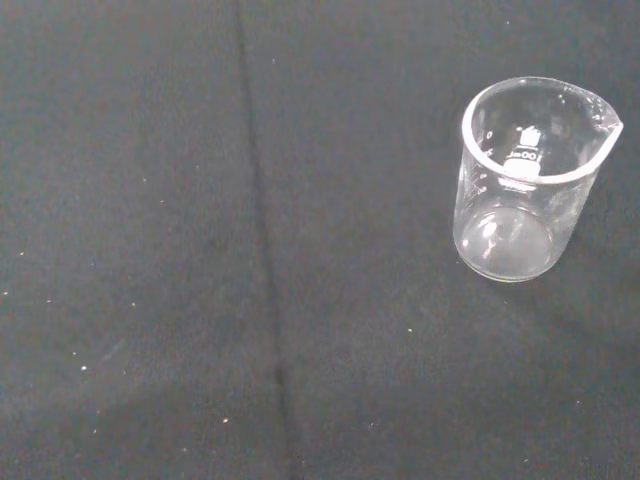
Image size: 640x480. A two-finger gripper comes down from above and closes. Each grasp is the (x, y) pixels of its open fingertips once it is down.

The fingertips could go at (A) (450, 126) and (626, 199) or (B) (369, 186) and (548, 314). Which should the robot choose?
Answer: A

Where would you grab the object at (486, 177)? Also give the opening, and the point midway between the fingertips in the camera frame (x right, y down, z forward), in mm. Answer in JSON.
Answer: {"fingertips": [[433, 151], [629, 193]], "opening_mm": 79, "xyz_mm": [84, -29, 254]}

